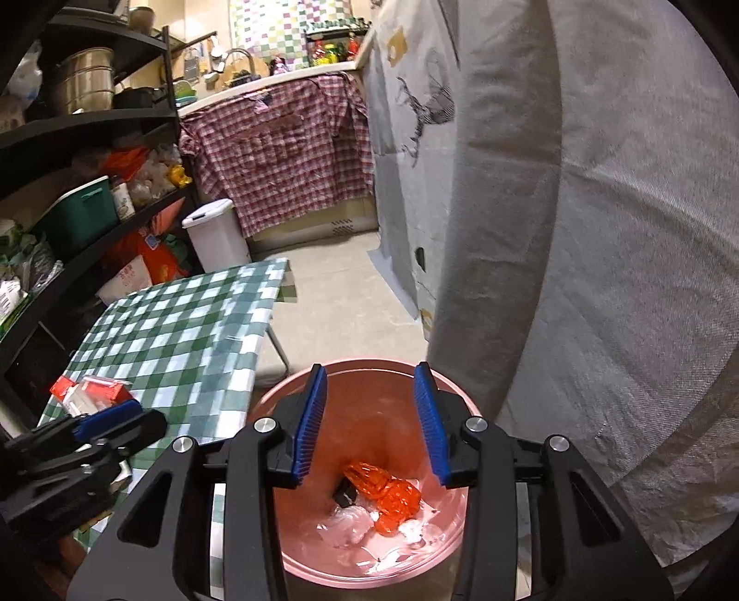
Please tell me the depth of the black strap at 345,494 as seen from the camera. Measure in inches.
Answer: 14.8
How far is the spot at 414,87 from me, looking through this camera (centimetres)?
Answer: 36.4
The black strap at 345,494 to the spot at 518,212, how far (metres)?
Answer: 0.451
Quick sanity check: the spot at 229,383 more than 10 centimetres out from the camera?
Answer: Yes
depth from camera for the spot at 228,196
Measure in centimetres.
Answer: 103.0
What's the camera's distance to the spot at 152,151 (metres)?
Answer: 0.832
